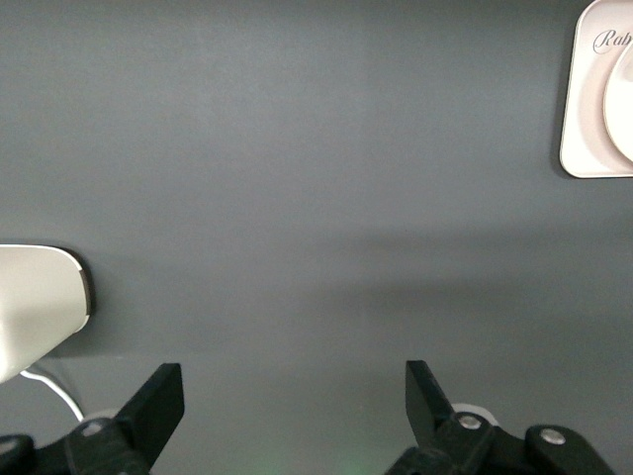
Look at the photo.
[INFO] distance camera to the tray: 498 mm
